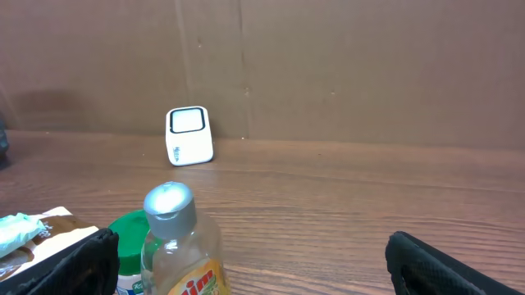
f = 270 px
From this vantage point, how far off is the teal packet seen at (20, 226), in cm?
31.2 cm.

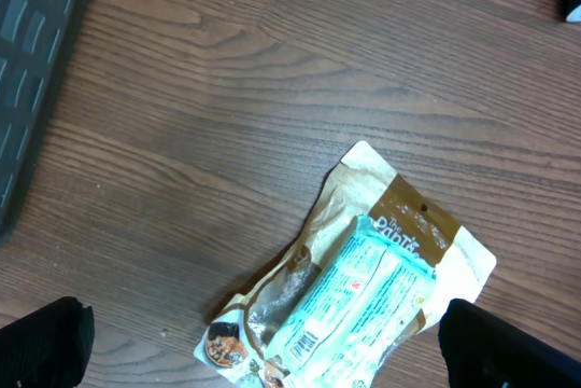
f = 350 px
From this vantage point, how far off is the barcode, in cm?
25.5 cm.

